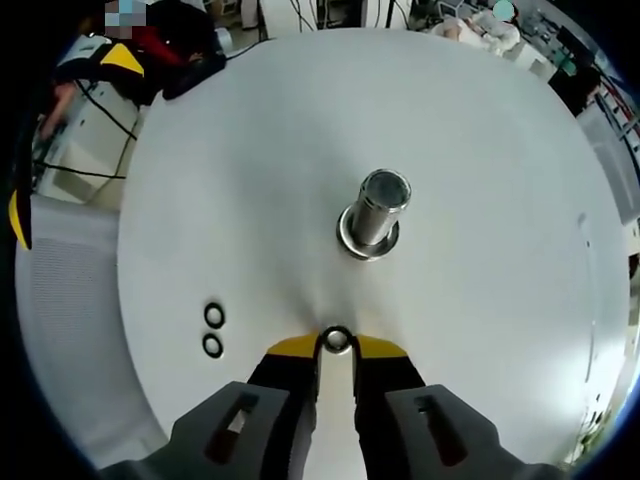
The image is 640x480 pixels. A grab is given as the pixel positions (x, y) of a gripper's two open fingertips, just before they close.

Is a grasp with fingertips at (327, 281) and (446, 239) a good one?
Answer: No

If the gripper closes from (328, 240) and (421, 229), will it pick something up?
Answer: Yes

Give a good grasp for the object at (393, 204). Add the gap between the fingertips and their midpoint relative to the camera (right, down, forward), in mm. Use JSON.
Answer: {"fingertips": [[336, 201], [411, 237]], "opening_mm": 41, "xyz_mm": [23, -13, 102]}

